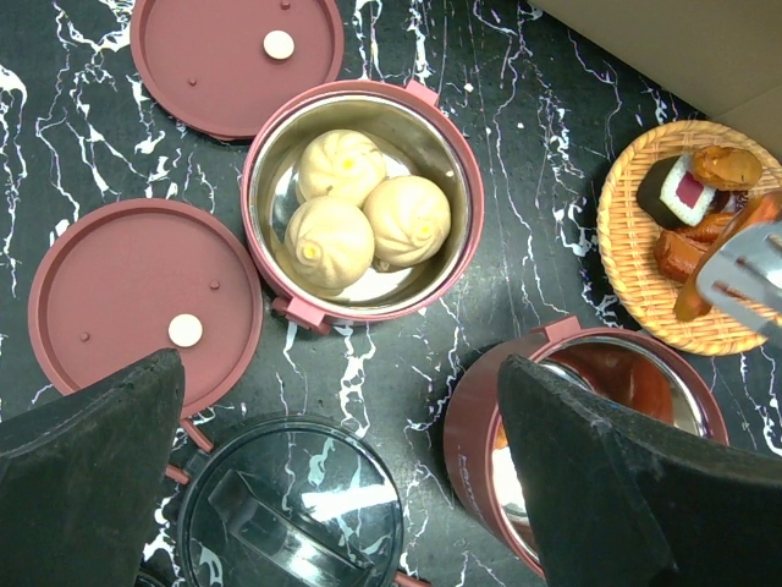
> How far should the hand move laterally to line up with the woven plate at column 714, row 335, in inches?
right by 10.8in
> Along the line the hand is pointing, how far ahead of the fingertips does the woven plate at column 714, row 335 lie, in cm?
14.5cm
